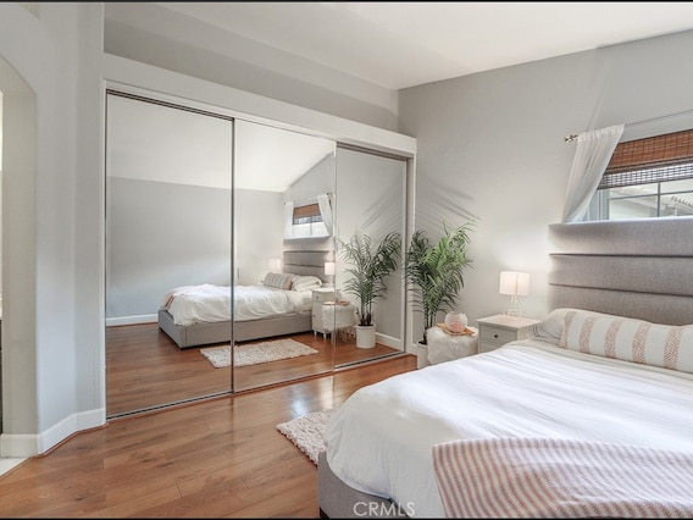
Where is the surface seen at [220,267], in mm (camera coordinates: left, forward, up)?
(981, 2980, -61)

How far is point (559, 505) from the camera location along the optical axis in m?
0.75

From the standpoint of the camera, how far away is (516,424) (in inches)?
48.1

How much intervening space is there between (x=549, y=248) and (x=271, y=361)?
2.41 metres

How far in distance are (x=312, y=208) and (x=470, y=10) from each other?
2869mm

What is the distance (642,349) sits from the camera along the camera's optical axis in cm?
127

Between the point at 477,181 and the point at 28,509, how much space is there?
8.71 feet

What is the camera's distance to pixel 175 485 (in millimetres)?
908

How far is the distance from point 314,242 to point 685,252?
8.92ft

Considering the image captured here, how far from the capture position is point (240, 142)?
3.01 m

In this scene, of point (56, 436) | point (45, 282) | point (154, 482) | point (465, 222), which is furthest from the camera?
point (465, 222)

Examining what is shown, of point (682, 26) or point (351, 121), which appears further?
point (351, 121)

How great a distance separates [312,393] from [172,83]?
2.44m

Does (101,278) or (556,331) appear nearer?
(556,331)

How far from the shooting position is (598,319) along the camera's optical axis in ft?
4.03

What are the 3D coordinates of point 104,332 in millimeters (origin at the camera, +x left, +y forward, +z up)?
(1520, 2431, -456)

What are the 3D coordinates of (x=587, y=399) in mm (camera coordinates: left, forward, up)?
(-846, 1291, -489)

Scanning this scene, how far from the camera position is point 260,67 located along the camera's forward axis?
1.22 metres

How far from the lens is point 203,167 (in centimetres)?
290

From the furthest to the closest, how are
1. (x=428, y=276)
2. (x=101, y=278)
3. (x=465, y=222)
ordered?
(x=428, y=276) → (x=465, y=222) → (x=101, y=278)

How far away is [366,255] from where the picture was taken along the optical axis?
379 cm

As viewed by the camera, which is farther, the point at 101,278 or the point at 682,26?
the point at 101,278

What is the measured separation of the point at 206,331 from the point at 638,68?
115 inches
